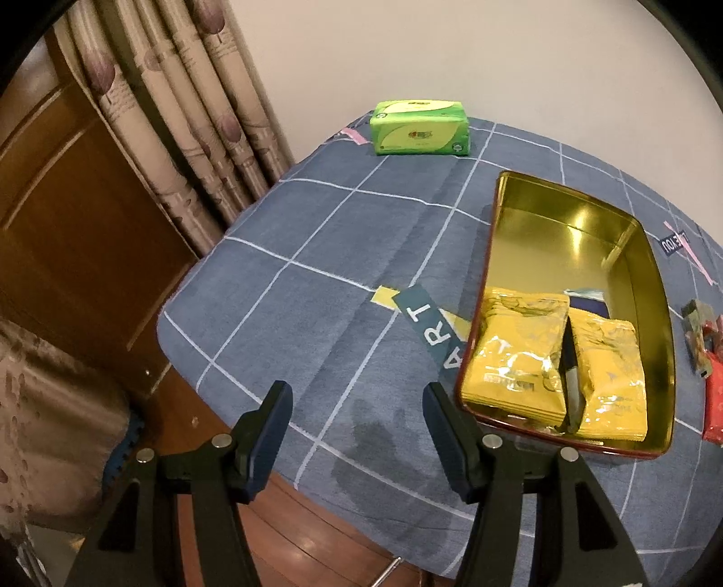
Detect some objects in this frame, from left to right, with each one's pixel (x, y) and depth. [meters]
green tissue pack: [413, 126], 0.306 m
yellow snack packet: [512, 368], 0.146 m

